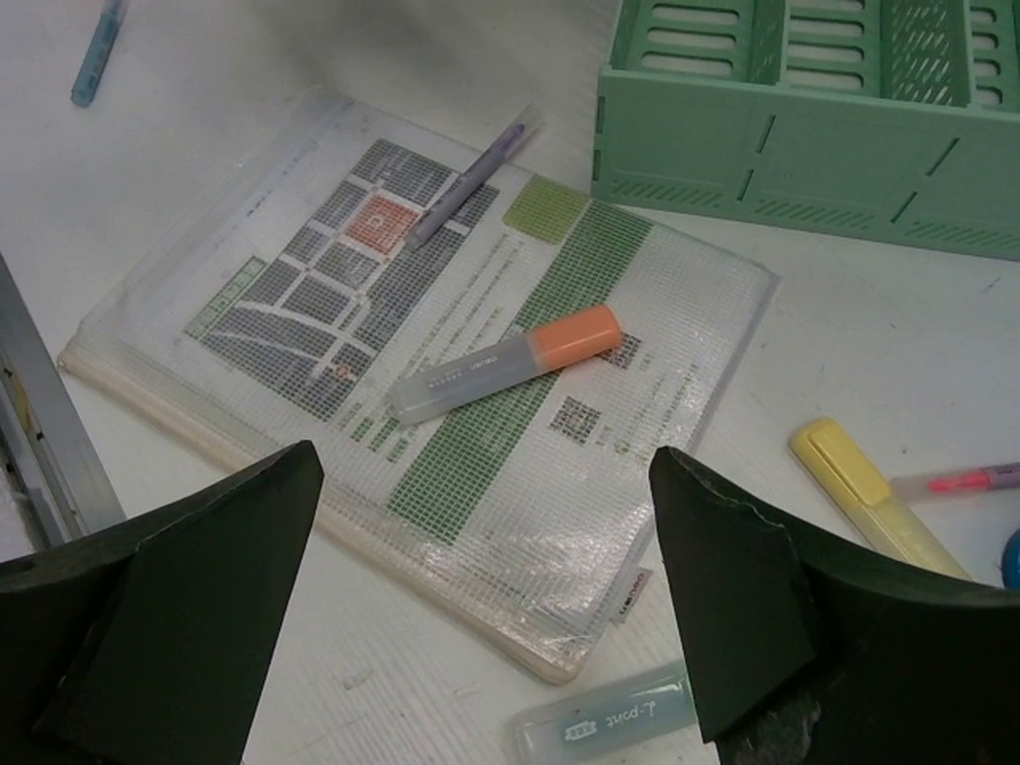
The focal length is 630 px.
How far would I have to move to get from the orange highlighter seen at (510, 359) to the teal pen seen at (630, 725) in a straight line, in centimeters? Roughly 17 cm.
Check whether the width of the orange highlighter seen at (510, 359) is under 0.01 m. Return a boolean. False
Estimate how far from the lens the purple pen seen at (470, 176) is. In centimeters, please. Approximately 36 cm.
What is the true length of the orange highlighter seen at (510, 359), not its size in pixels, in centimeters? Maybe 12 cm.
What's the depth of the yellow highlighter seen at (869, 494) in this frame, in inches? The depth is 11 in.
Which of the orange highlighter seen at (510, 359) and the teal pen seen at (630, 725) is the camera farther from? My answer is the orange highlighter.
